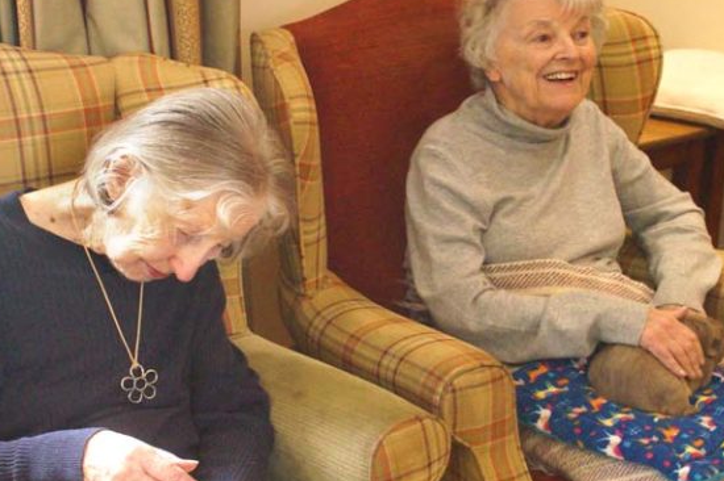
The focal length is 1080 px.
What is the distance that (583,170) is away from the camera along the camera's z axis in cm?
203

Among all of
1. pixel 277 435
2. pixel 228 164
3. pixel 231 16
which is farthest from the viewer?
pixel 231 16

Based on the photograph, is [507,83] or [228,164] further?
[507,83]

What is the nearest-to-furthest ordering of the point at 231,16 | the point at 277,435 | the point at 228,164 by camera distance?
the point at 228,164
the point at 277,435
the point at 231,16

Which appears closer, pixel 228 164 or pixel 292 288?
pixel 228 164

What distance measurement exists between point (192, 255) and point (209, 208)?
7 centimetres

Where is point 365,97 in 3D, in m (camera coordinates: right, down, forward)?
(0.01, -0.27, 2.03)

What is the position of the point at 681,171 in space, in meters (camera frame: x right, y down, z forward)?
(0.86, -0.19, 2.94)

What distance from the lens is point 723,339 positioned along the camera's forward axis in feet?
6.14

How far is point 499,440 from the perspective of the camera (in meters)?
1.65

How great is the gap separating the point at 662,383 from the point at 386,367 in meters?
0.45

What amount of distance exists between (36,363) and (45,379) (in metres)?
0.03

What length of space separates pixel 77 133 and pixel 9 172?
12cm

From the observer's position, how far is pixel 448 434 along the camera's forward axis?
5.07ft

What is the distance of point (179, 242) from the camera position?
1.33 metres

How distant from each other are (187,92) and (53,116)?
0.35 metres

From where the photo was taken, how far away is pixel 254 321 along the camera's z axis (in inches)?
88.9

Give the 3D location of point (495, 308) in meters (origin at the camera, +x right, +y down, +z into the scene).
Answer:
(0.22, 0.11, 1.82)

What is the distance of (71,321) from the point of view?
4.67 ft

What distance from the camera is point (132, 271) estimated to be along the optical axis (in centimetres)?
137

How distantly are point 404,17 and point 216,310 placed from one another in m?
0.83

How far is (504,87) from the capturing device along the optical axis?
78.6 inches

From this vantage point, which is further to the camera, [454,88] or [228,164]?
[454,88]
